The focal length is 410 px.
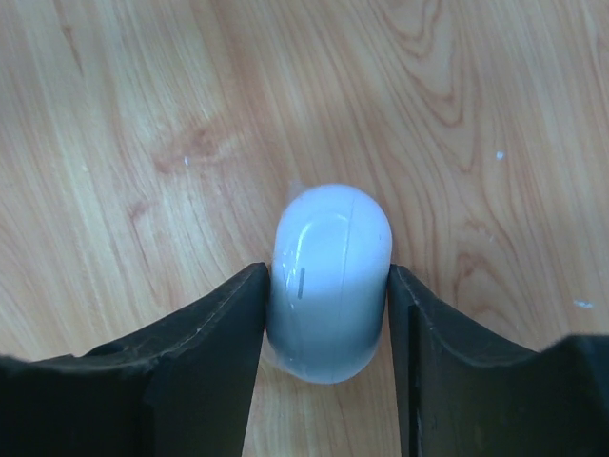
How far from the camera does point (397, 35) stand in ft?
0.503

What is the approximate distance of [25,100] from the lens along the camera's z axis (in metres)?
0.168

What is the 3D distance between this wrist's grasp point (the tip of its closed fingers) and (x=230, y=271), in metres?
0.036

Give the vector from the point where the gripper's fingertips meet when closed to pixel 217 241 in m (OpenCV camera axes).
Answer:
(-0.040, -0.012, 0.010)

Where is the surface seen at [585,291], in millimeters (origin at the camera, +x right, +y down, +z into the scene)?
(106, 24, 144)

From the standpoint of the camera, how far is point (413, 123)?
0.499 feet

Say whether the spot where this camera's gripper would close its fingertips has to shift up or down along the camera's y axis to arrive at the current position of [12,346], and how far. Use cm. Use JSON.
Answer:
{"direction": "down", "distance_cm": 2.8}

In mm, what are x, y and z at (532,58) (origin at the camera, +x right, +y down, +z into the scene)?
(87, -65, 148)

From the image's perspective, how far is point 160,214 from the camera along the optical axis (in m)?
0.162

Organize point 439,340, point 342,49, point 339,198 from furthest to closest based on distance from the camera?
point 342,49 → point 339,198 → point 439,340

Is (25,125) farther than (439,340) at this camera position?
Yes

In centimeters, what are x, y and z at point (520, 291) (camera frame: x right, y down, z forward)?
(8.1, 2.4, 14.7)

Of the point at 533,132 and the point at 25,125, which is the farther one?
the point at 25,125

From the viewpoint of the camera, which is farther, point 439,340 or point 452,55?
point 452,55

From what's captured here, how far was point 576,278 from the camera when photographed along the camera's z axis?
0.476 feet

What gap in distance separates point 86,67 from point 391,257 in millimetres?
140

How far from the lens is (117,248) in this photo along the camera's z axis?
0.535ft

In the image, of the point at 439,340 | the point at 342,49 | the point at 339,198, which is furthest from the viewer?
the point at 342,49

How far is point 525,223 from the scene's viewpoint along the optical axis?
14.7 cm

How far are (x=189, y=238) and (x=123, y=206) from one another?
0.029 metres

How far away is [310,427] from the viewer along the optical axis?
154mm

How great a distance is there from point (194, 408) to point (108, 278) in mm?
100

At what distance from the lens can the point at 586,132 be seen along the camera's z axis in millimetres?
145

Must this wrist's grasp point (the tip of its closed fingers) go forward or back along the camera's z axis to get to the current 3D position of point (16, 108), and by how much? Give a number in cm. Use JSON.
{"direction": "forward", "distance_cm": 1.9}

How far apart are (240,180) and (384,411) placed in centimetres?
10.3

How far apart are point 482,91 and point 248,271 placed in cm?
10.9

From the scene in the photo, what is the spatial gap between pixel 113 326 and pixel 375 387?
0.103 meters
